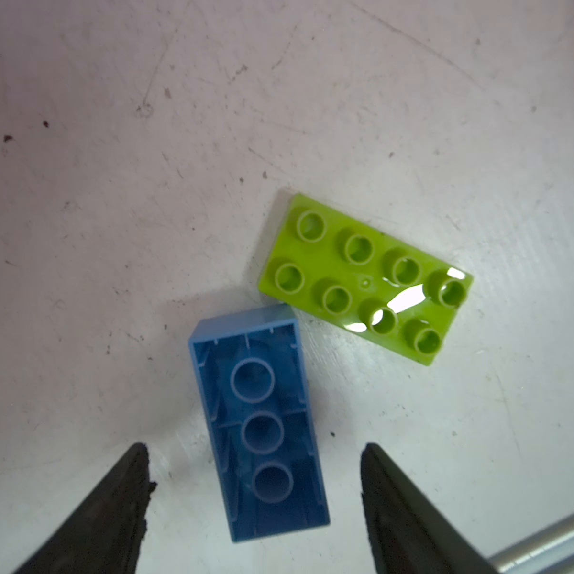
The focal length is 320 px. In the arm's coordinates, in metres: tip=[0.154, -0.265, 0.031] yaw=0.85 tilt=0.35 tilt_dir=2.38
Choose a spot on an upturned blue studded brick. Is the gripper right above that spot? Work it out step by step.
Upturned blue studded brick: pixel (259, 432)
Spot straight below the gripper: (250, 458)
Gap right in the image ≈ 0.003 m
Gap up in the image ≈ 0.006 m
Image right, in the arm's axes = (cos(yaw), sin(yaw)) = (cos(0.85), sin(0.85)) = (0.660, 0.751)
Image up, in the arm's axes = (-sin(yaw), cos(yaw)) = (-0.751, 0.660)
Move = gap right * image right + gap up * image up = 0.003 * (0.660, 0.751) + 0.006 * (-0.751, 0.660) = (-0.003, 0.006) m
Goal = tip + move = (0.154, -0.265) + (-0.003, 0.006) = (0.151, -0.259) m
Length of the move = sqrt((-0.003)^2 + 0.006^2) = 0.007 m
Lined up (within 0.02 m)? 0.007 < 0.02, so yes
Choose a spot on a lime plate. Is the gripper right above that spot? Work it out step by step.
Lime plate: pixel (364, 278)
Spot straight below the gripper: (250, 458)
Gap right in the image ≈ 0.036 m
Gap up in the image ≈ 0.050 m
Image right, in the arm's axes = (cos(yaw), sin(yaw)) = (cos(0.85), sin(0.85)) = (0.660, 0.751)
Image up, in the arm's axes = (-sin(yaw), cos(yaw)) = (-0.751, 0.660)
Move = gap right * image right + gap up * image up = 0.036 * (0.660, 0.751) + 0.050 * (-0.751, 0.660) = (-0.014, 0.060) m
Goal = tip + move = (0.154, -0.265) + (-0.014, 0.060) = (0.140, -0.205) m
Length of the move = sqrt((-0.014)^2 + 0.060^2) = 0.062 m
Lined up (within 0.02 m)? 0.062 >= 0.02, so no
